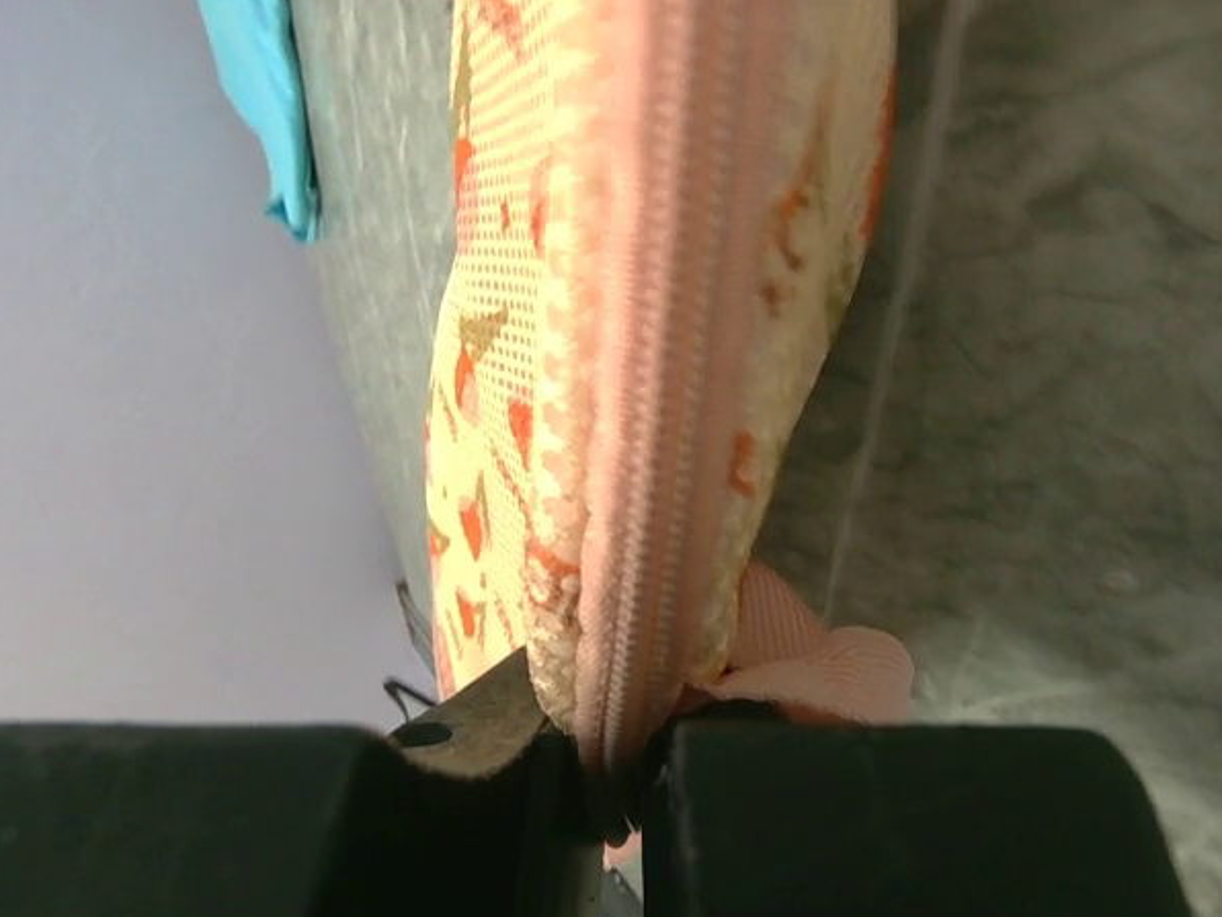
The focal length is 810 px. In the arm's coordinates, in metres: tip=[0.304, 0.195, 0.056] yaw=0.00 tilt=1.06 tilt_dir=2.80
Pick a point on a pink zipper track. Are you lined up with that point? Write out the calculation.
Pink zipper track: pixel (696, 85)
Spot straight below the gripper: (819, 511)
Error right in the picture ≈ 0.048 m (measured in the arm's xy plane; from this camera angle, the point appears left of the landing spot)
Error up in the picture ≈ 0.089 m
Picture right, in the arm's axes = (cos(yaw), sin(yaw)) = (cos(0.00), sin(0.00)) = (1.000, 0.000)
Picture up, in the arm's axes = (-sin(yaw), cos(yaw)) = (0.000, 1.000)
Move = error right × picture right + error up × picture up = 0.048 × (1.000, 0.000) + 0.089 × (0.000, 1.000) = (0.048, 0.089) m
Target = tip + move = (0.304, 0.195) + (0.048, 0.089) = (0.352, 0.284) m
Length of the move = √(0.048² + 0.089²) = 0.101 m
Lined up (within 0.02 m)? 0.101 ≥ 0.02, so no
